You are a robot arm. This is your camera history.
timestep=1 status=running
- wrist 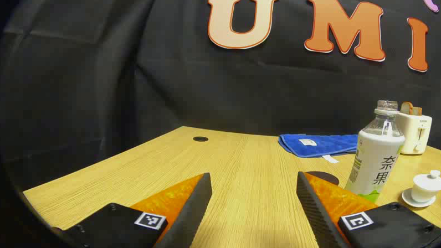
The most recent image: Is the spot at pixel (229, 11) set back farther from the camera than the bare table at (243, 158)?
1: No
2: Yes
2: Yes
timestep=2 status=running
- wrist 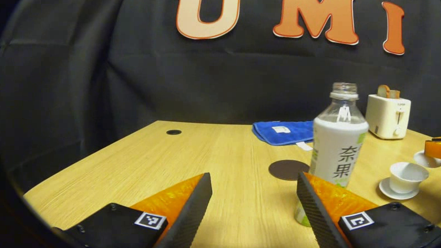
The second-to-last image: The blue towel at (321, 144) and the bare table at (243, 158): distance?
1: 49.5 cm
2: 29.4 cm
2: 29.4 cm
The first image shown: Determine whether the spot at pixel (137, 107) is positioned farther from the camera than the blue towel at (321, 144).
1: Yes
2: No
1: Yes
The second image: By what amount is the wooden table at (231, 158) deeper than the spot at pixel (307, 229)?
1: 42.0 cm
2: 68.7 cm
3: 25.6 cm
3: 25.6 cm
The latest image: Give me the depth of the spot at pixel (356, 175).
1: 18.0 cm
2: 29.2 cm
2: 29.2 cm
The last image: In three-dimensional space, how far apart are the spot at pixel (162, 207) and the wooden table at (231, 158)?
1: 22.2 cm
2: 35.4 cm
2: 35.4 cm
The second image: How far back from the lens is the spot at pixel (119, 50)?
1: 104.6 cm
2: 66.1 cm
2: 66.1 cm
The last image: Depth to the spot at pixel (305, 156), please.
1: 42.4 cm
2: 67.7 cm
1: 42.4 cm
